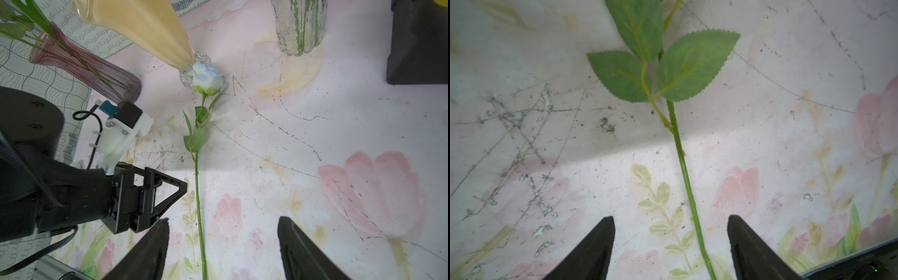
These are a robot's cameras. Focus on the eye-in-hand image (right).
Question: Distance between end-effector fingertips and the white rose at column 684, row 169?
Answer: Something like 6.4 centimeters.

